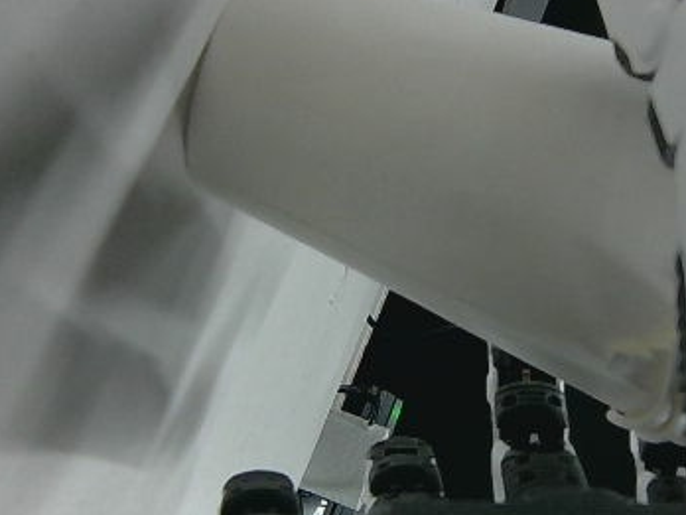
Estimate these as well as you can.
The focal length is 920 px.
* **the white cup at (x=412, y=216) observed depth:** 166 mm
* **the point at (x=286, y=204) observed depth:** 182 mm
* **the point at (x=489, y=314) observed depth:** 166 mm
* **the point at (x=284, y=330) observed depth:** 343 mm
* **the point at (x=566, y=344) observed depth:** 144 mm
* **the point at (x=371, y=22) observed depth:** 174 mm
